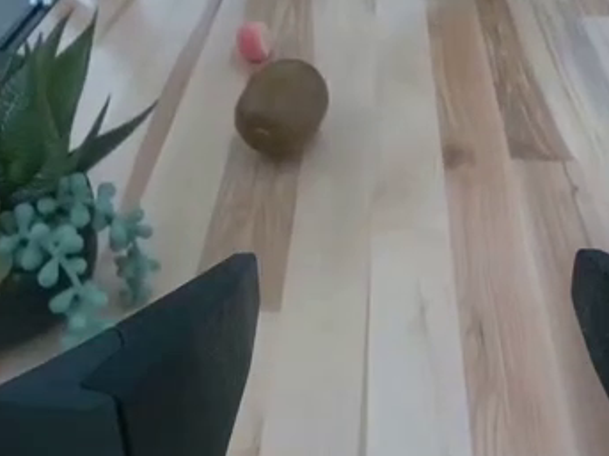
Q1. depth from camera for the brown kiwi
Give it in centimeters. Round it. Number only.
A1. 34

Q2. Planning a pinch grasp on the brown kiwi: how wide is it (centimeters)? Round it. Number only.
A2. 5

